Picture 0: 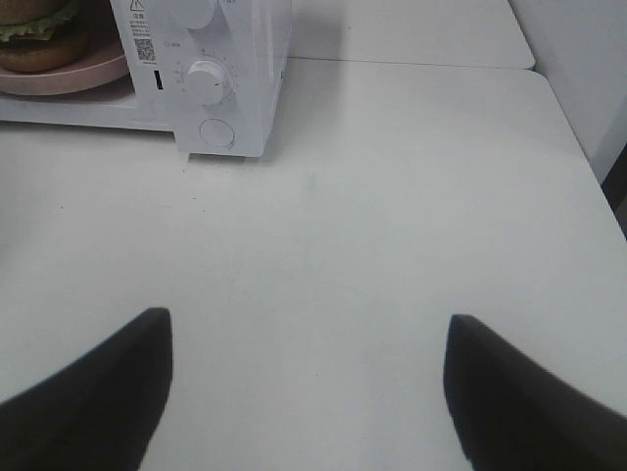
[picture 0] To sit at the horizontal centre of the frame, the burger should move right.
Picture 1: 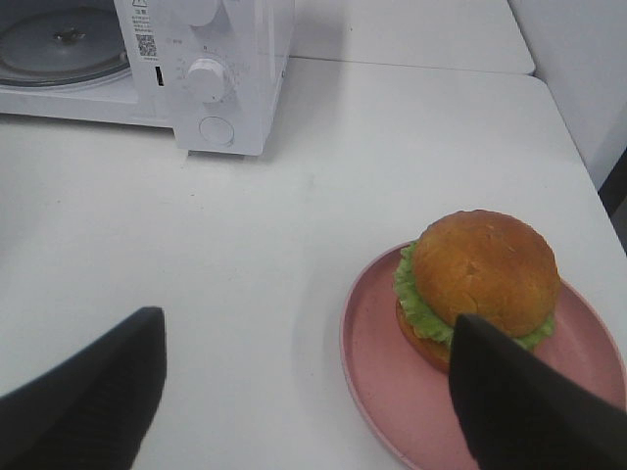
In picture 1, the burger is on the right.
